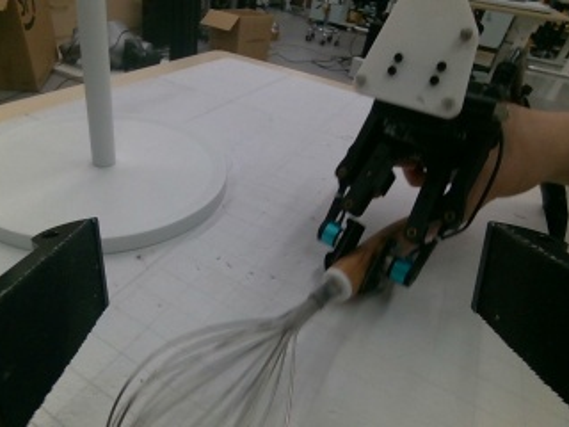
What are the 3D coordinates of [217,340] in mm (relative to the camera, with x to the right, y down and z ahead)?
(-37, 70, 209)

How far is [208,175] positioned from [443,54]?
0.200 m

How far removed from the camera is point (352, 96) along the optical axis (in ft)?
2.037

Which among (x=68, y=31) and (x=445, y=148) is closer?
(x=445, y=148)

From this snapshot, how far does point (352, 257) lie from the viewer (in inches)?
9.72

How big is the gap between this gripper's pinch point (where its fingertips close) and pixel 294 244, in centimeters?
17.7

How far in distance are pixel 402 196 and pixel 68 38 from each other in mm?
2853

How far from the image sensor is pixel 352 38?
4408 millimetres

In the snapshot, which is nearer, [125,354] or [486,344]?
[125,354]

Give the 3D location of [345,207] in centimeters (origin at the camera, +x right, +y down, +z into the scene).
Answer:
(3.9, -0.4, 25.6)

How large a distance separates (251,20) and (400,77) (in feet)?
9.308

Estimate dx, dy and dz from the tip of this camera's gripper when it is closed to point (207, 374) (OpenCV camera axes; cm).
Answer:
(-3.9, 7.4, 7.8)

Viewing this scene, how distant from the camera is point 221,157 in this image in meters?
0.359

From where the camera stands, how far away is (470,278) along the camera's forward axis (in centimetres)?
29.6

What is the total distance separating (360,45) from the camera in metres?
4.159

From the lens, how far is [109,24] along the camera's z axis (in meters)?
2.227

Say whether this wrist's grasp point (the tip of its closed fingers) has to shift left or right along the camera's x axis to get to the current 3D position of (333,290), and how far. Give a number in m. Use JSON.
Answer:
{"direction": "right", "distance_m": 0.029}

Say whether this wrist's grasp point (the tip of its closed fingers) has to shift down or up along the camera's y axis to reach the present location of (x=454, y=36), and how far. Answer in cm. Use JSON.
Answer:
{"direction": "up", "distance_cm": 9.4}

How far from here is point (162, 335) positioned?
0.204 m

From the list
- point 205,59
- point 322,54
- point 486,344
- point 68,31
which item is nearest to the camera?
point 486,344

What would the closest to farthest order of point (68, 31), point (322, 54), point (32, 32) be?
point (32, 32)
point (68, 31)
point (322, 54)

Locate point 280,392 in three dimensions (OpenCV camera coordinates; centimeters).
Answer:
(-0.3, 8.9, 19.2)

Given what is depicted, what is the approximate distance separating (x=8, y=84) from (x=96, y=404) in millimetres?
2334

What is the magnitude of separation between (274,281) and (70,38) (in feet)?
9.476

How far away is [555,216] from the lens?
398 millimetres

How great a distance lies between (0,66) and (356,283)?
2.326 m

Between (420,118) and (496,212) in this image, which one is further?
(496,212)
